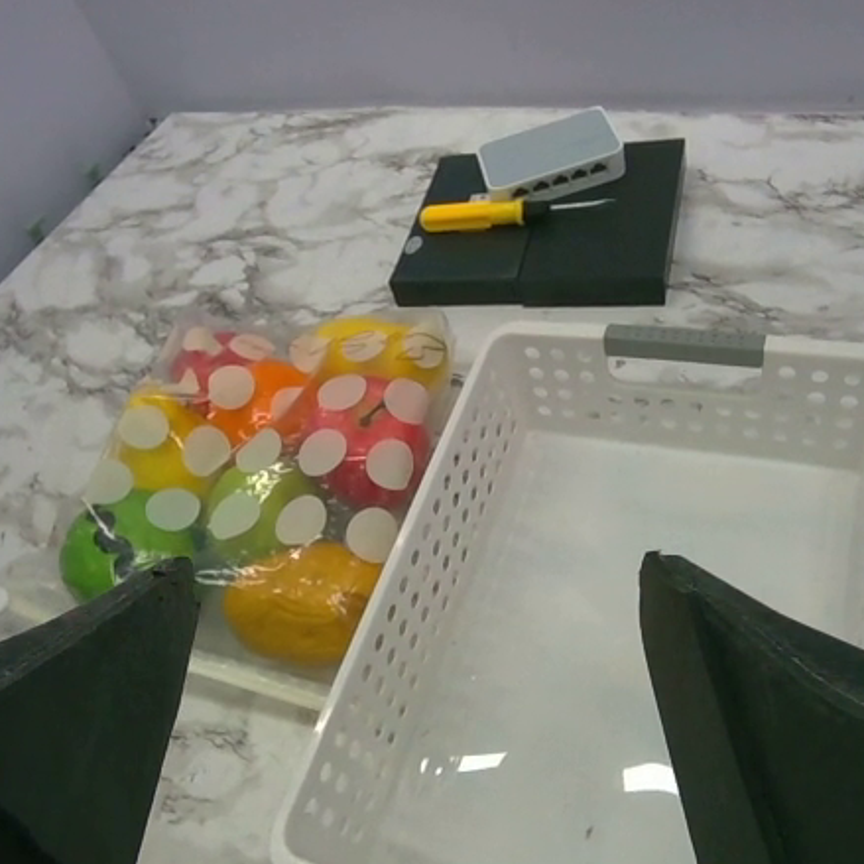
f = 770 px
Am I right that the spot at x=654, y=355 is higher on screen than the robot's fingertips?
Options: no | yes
yes

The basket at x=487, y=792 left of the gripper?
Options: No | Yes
No

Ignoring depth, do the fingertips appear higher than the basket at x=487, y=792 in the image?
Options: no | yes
yes

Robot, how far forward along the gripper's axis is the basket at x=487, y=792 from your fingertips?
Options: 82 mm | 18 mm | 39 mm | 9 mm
39 mm

